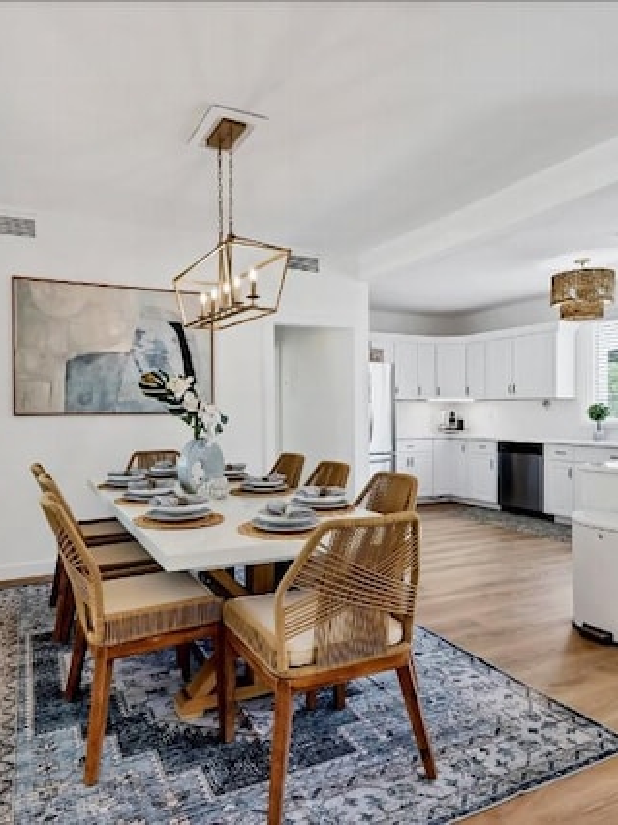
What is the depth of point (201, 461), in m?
2.84
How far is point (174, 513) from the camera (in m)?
2.26
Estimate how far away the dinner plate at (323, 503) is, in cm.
253.3
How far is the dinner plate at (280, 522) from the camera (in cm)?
204.9
